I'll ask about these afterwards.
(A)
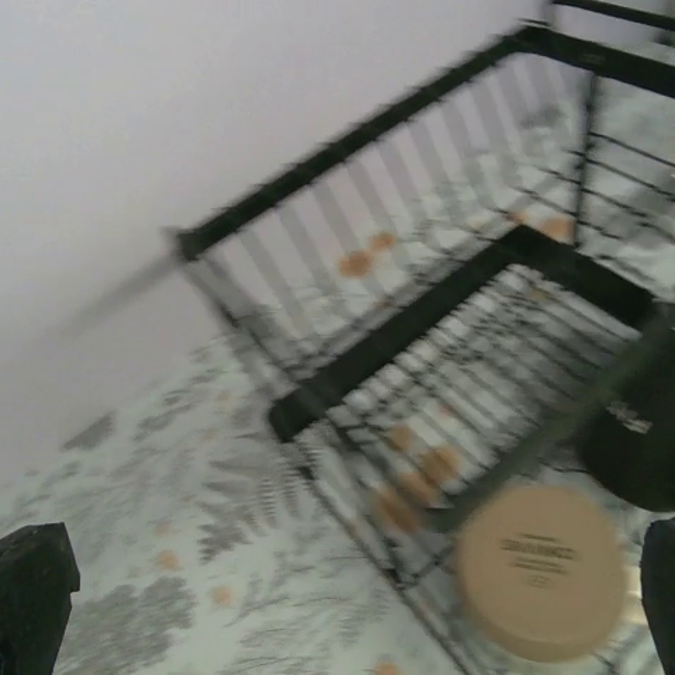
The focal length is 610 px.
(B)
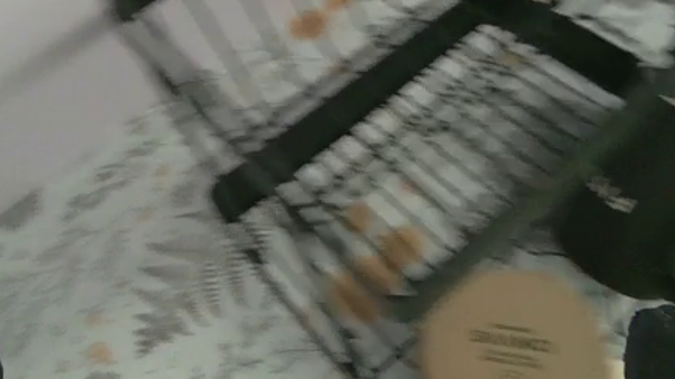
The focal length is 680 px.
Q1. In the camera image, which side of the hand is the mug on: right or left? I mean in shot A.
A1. Right

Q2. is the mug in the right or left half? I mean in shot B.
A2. Right

